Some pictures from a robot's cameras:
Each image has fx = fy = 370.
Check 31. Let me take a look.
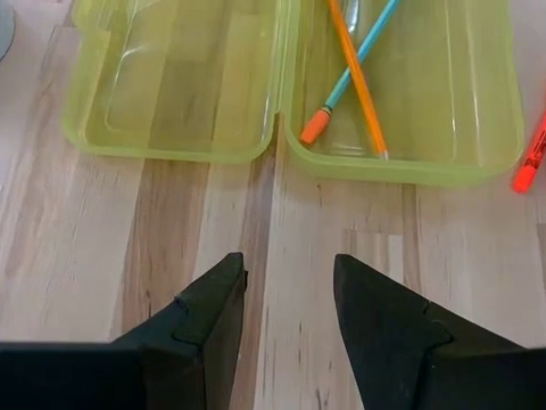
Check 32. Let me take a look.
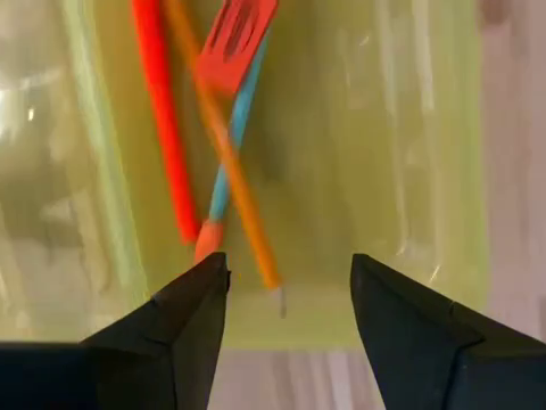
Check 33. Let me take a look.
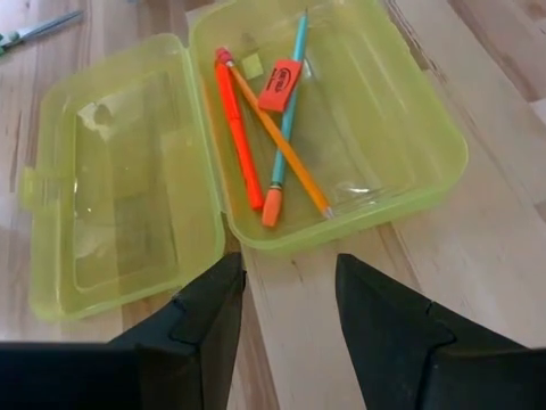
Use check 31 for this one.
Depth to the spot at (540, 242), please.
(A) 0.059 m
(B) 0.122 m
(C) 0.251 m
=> (C)
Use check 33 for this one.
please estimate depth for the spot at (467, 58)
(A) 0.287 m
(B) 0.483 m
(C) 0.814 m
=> (A)
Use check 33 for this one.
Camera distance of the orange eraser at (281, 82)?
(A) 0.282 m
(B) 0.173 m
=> (A)
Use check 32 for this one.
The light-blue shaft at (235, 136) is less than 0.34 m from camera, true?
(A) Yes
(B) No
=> (A)
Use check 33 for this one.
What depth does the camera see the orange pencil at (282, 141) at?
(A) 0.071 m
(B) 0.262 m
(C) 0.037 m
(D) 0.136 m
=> (B)
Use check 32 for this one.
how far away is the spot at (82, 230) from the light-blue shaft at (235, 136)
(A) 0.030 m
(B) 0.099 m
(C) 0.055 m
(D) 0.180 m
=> (B)
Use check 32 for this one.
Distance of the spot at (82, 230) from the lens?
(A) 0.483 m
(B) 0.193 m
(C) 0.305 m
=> (B)
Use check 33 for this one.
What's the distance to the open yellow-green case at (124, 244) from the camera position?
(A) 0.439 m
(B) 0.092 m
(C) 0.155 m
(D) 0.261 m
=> (D)
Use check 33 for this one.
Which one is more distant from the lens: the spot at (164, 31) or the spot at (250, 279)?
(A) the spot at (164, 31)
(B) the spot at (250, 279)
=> (A)
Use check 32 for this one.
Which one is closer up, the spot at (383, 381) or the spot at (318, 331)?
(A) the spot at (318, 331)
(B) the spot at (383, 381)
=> (B)
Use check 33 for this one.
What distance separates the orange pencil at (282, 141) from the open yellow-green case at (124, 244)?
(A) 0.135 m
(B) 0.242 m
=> (A)
